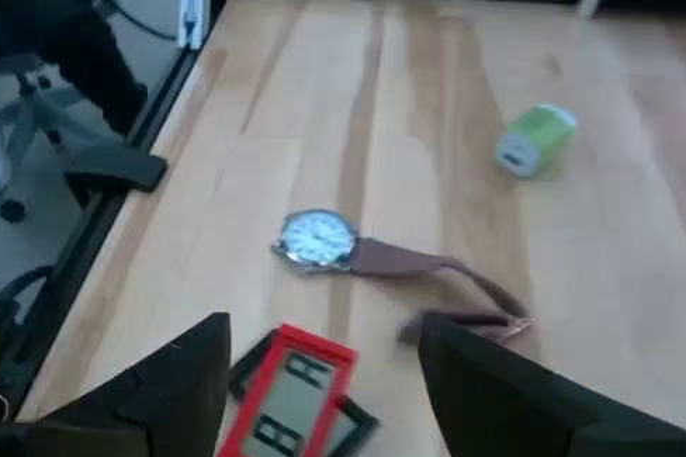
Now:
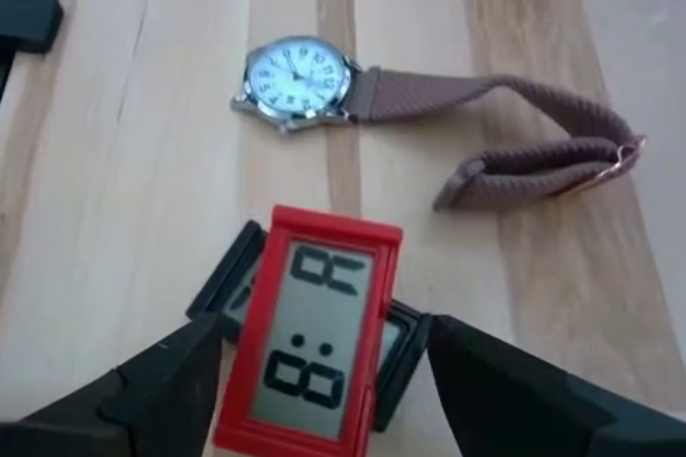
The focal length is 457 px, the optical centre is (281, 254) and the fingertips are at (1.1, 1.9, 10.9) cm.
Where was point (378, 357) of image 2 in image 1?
[330, 433]
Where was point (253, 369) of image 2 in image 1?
[248, 423]
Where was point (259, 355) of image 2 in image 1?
[253, 415]
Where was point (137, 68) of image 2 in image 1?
[211, 211]
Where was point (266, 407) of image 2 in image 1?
[251, 448]
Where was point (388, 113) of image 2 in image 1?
[375, 271]
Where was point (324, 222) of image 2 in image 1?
[308, 338]
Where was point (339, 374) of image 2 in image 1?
[300, 438]
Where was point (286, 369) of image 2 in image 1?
[268, 427]
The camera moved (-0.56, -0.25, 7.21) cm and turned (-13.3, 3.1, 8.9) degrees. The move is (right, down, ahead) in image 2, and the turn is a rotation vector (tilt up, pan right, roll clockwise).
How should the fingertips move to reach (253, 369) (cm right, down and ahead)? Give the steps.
Same point in image 1: (248, 423)
Lens distortion: small
Corrected for the turn = (248, 423) rotated by (13.3, -3.1, -8.9) degrees = (243, 316)
Parallax in y = 316 − 369 = -53 px
Pixels from centre = 316 − 254 = 62 px
Depth = (focal length × move down − pixels from centre × move ahead) / parallax = (457 × (-0.25) − 62 × 7.21) / (-53) = (-114.25 − 447.02) / (-53) = -561.27 / (-53) = 10.6 cm
Right of the camera = (x − centre x) × depth / focal length = (253 − 281) × 10.6 / 457 = -0.6 cm
Down from the camera = (y − centre y) × depth / focal length = (369 − 254) × 10.6 / 457 = 2.7 cm
From the fingertips = (right, down, depth) − fingertips = (-0.6, 2.7, 10.6) − (1.1, 1.9, 10.9) = (-1.7, 0.8, -0.3) cm
Between the fingers? yes
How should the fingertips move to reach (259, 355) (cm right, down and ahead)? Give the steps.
Same point in image 1: (253, 415)
Lens distortion: small
Corrected for the turn = (253, 415) rotated by (13.3, -3.1, -8.9) degrees = (246, 308)
Parallax in y = 308 − 355 = -47 px
Pixels from centre = 308 − 254 = 54 px
Depth = (focal length × move down − pixels from centre × move ahead) / parallax = (457 × (-0.25) − 54 × 7.21) / (-47) = (-114.25 − 389.34) / (-47) = -503.59 / (-47) = 10.7 cm
Right of the camera = (x − centre x) × depth / focal length = (259 − 281) × 10.7 / 457 = -0.5 cm
Down from the camera = (y − centre y) × depth / focal length = (355 − 254) × 10.7 / 457 = 2.4 cm
From the fingertips = (right, down, depth) − fingertips = (-0.5, 2.4, 10.7) − (1.1, 1.9, 10.9) = (-1.6, 0.5, -0.2) cm
Between the fingers? yes
